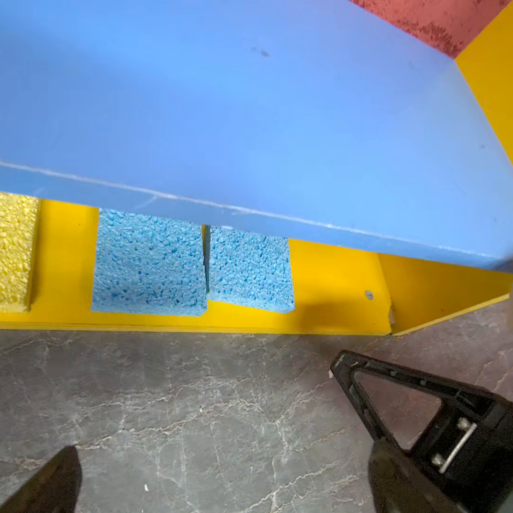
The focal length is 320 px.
Question: What is the separation between the fingertips and the blue sponge at [148, 267]?
Answer: Measured at the fingertips, my distance to the blue sponge at [148, 267] is 5.8 inches.

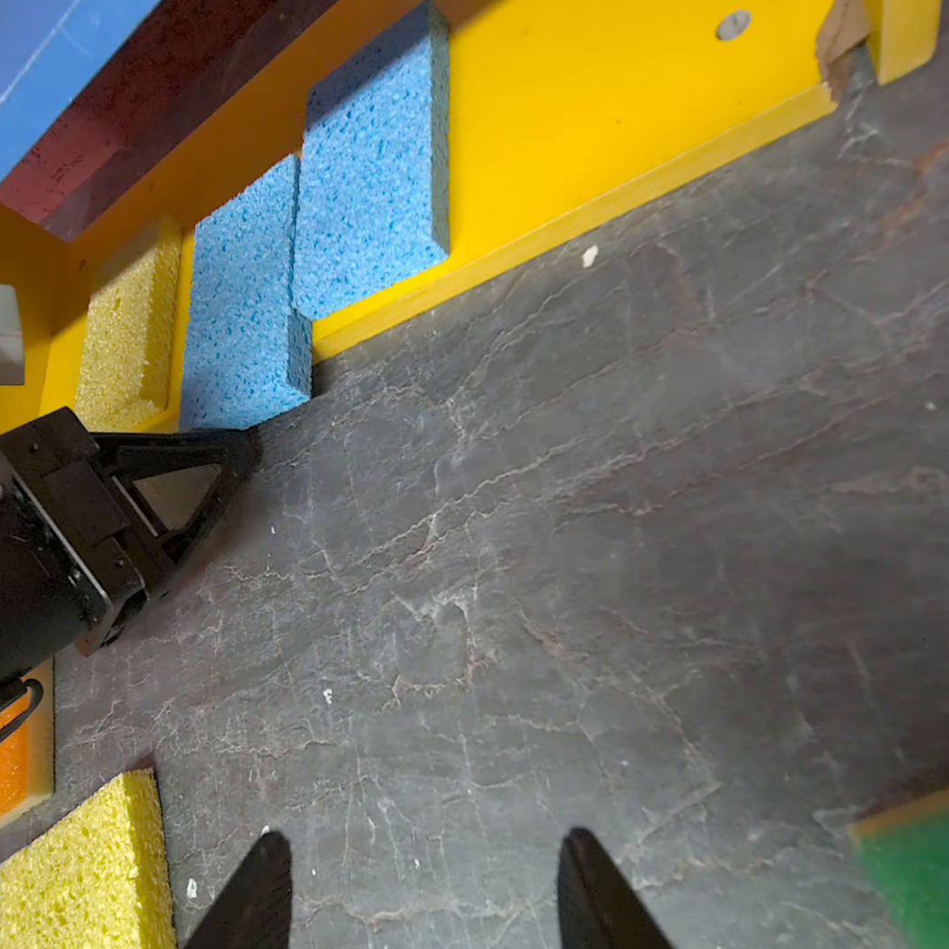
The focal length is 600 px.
Question: What is the separation between the fingertips and the yellow sponge at [81, 890]?
Answer: Measured at the fingertips, my distance to the yellow sponge at [81, 890] is 10.1 inches.

